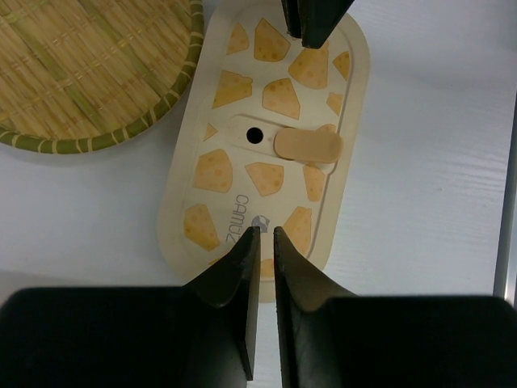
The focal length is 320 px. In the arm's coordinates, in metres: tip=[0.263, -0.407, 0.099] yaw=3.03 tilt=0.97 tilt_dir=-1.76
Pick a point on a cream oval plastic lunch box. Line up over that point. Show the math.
Cream oval plastic lunch box: at (261, 85)
Going straight down, the gripper lands at: (259, 232)
Error right in the image ≈ 0.001 m
Error up in the image ≈ 0.086 m
Image right, in the arm's axes = (cos(yaw), sin(yaw)) = (cos(3.03), sin(3.03)) = (-0.994, 0.111)
Image up, in the arm's axes = (-sin(yaw), cos(yaw)) = (-0.111, -0.994)
Move = error right * image right + error up * image up = 0.001 * (-0.994, 0.111) + 0.086 * (-0.111, -0.994) = (-0.011, -0.085) m
New position = tip + move = (0.263, -0.407) + (-0.011, -0.085) = (0.252, -0.492) m
Distance to move = sqrt((-0.011)^2 + (-0.085)^2) = 0.086 m
Lined up to begin with (within 0.02 m)? 0.086 >= 0.02, so no
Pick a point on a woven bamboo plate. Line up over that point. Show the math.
Woven bamboo plate: at (94, 70)
Going straight down, the gripper lands at: (259, 232)
Error right in the image ≈ -0.110 m
Error up in the image ≈ 0.108 m
Image right, in the arm's axes = (cos(yaw), sin(yaw)) = (cos(3.03), sin(3.03)) = (-0.994, 0.111)
Image up, in the arm's axes = (-sin(yaw), cos(yaw)) = (-0.111, -0.994)
Move = error right * image right + error up * image up = -0.110 * (-0.994, 0.111) + 0.108 * (-0.111, -0.994) = (0.097, -0.120) m
New position = tip + move = (0.263, -0.407) + (0.097, -0.120) = (0.360, -0.527) m
Distance to move = sqrt(0.097^2 + (-0.120)^2) = 0.154 m
Lined up to begin with (within 0.02 m)? 0.154 >= 0.02, so no
